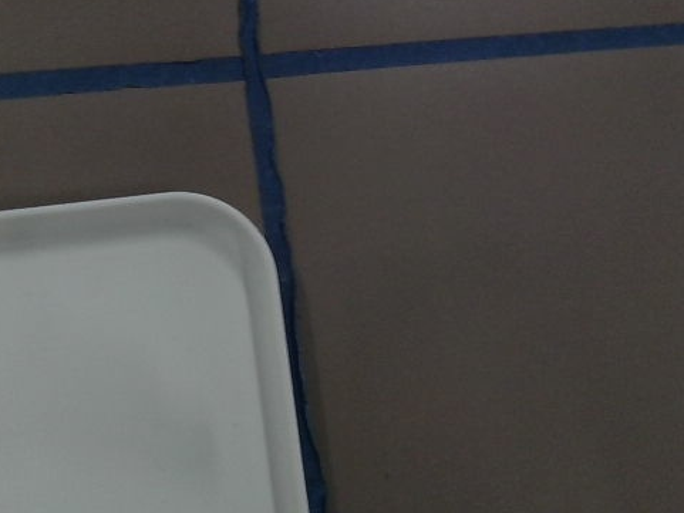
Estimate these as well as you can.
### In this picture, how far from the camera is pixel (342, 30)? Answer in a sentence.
The scene depth at pixel (342, 30) is 27.2 centimeters.

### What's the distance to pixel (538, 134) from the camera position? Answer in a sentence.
Pixel (538, 134) lies at roughly 28.5 centimeters from the camera.

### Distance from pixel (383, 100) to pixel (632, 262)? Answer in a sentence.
The real-world distance between pixel (632, 262) and pixel (383, 100) is approximately 12.5 centimeters.

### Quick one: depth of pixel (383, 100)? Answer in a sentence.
In camera coordinates, pixel (383, 100) has a depth of 27.2 centimeters.

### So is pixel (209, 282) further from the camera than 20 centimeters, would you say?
yes

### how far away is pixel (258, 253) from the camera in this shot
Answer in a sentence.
In this image, the depth of pixel (258, 253) is roughly 23.9 centimeters.

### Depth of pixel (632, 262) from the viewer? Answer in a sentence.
The scene depth at pixel (632, 262) is 28.6 centimeters.

